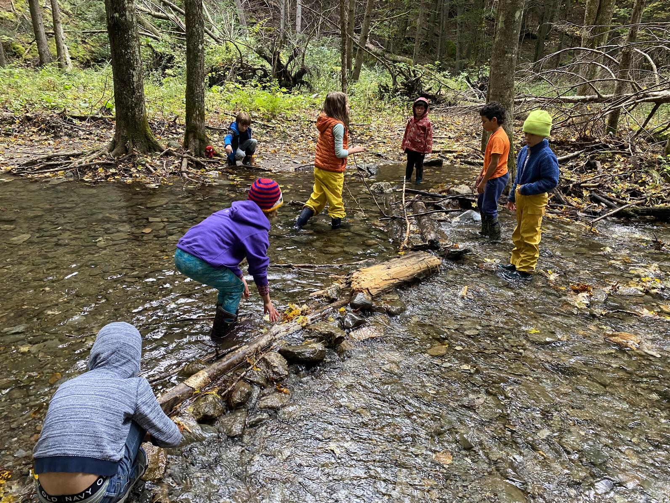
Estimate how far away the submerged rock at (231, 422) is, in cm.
273.6
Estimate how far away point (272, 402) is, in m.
2.943
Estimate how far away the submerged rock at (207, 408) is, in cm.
277.3
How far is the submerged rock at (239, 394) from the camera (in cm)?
291.8
